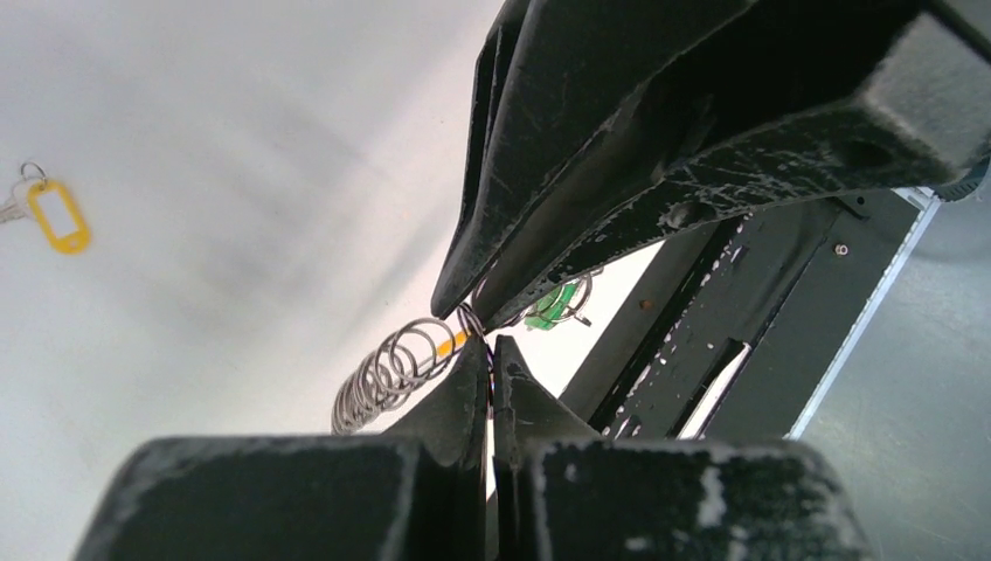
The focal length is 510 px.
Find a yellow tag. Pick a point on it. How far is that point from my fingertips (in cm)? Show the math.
Where the fingertips would meet: at (492, 343), depth ≈ 14.9 cm
Yellow tag: at (49, 199), depth ≈ 31.7 cm
Forward = object depth - fingertip depth = 31.7 - 14.9 = 16.8 cm
Right of the fingertips ≈ -28.4 cm
Down from the fingertips ≈ -7.2 cm
Distance = sqrt(forward^2 + right^2 + down^2) = sqrt(16.8^2 + (-28.4)^2 + (-7.2)^2) = 33.8 cm
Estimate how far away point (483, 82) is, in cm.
14.1
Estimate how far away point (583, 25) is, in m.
0.068
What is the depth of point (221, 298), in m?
0.328
